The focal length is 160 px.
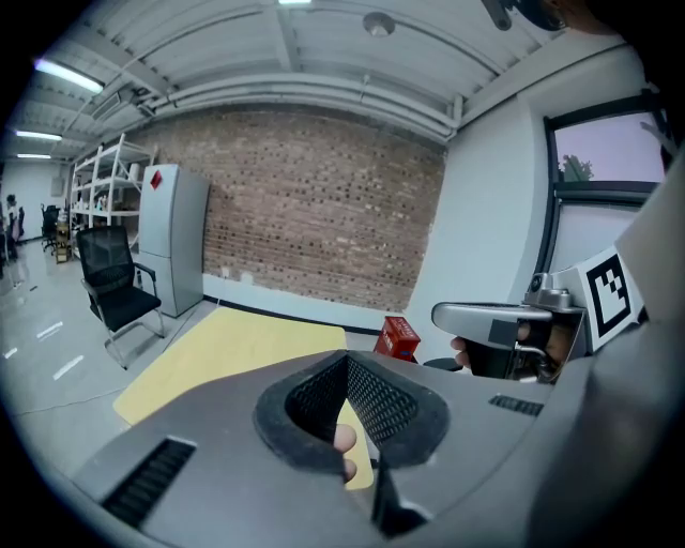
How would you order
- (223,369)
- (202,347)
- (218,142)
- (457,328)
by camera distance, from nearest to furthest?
(457,328), (223,369), (202,347), (218,142)

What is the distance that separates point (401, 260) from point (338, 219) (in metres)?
0.831

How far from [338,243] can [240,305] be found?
1.409m

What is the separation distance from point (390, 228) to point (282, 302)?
4.820ft

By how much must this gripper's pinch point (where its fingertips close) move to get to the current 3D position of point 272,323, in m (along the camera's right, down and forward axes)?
(-0.304, 0.159, 0.510)

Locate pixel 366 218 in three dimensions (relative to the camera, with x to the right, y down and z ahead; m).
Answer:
(0.235, -0.557, 1.619)

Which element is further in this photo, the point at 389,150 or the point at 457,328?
the point at 389,150

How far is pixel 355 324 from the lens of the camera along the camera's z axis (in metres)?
1.935

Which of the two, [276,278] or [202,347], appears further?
[276,278]

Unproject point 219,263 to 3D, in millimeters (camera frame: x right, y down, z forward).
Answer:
(-1440, -101, 1608)

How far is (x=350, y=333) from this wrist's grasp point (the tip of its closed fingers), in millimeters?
1918

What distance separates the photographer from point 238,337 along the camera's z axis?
0.482m

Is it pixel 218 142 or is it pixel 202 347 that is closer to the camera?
pixel 202 347

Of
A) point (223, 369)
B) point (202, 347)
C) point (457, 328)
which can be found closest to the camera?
point (457, 328)

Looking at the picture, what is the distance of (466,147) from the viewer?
1.151 m

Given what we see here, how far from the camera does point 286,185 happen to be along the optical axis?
146.7 centimetres

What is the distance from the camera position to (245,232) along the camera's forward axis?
61.08 inches

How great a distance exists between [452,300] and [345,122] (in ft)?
6.673

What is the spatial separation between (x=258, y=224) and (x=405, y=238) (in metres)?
1.583

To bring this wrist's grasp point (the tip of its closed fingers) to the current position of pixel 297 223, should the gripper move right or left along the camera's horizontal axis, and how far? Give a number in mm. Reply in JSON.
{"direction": "left", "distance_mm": 487}

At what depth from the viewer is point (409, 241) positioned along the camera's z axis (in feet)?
5.619

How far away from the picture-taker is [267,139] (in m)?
1.309

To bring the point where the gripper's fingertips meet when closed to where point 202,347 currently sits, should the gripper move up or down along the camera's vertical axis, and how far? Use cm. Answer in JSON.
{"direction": "down", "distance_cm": 18.2}

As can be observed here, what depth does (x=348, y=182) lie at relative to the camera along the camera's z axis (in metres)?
1.508

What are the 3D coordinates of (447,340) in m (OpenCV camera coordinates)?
(0.877, 0.579, 1.167)

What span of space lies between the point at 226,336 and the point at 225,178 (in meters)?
1.769

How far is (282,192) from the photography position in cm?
148.0
